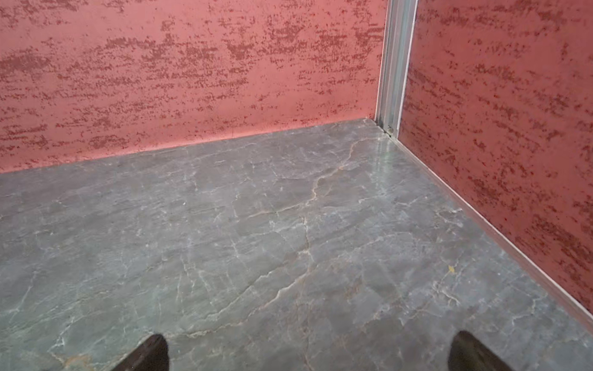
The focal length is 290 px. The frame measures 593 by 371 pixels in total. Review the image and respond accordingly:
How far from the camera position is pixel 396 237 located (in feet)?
0.905

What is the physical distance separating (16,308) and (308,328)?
237 millimetres

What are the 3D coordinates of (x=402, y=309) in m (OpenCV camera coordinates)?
(0.081, 0.089, 0.218)

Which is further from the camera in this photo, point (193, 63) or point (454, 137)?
point (193, 63)

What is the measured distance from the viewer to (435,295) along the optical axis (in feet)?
0.741

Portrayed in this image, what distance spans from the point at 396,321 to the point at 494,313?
0.073 metres

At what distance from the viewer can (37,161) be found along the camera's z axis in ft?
1.459

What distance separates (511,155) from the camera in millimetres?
304

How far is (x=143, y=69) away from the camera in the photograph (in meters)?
0.410

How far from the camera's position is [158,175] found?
1.262 feet

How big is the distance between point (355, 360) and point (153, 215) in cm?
24.8

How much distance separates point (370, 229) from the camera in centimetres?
28.6

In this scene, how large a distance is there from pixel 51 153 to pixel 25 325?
1.000 feet

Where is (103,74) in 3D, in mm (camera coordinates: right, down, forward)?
(-264, -142, 403)

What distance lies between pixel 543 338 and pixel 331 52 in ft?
1.361

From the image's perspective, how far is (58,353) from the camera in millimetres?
209

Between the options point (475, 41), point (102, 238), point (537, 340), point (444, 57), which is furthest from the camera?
point (444, 57)

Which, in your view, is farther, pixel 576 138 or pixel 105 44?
pixel 105 44

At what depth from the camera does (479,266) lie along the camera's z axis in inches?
9.59

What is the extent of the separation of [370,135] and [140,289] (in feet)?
1.132

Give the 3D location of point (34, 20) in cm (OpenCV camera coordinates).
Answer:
(-31.6, -18.6, 35.7)

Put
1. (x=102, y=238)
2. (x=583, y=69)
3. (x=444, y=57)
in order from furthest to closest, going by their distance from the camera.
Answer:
1. (x=444, y=57)
2. (x=102, y=238)
3. (x=583, y=69)
